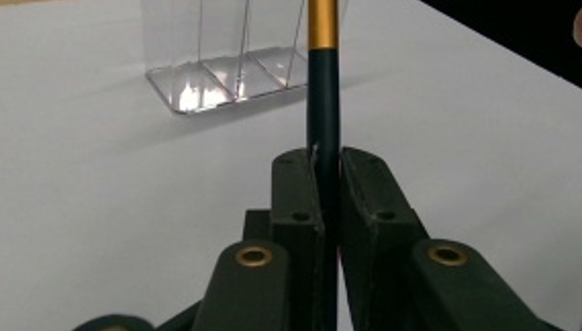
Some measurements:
quick check: the spot at pixel (131, 254) or the spot at pixel (233, 97) closer to cam? Answer in JSON.

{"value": "spot at pixel (131, 254)"}

Does the spot at pixel (117, 41) or the spot at pixel (180, 133) sit farther from the camera? Answer in JSON.

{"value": "spot at pixel (117, 41)"}

does the camera sit more than 40 cm from the spot at pixel (192, 137)
Answer in JSON.

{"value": false}

Report the point-to-point distance between the spot at pixel (233, 97) and the spot at pixel (180, 133). Report lengths in centimeters. A rough figure will do. Answer in JSON.

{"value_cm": 5}

Could you estimate how far the spot at pixel (141, 250) is from the camera, in centimeters? A rough figure will do. Answer in JSON.

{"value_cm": 20}

How far is the spot at pixel (425, 103) from where the picture was taken, in centimeters? A rough figure will do. Answer in JSON.

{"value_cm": 34}

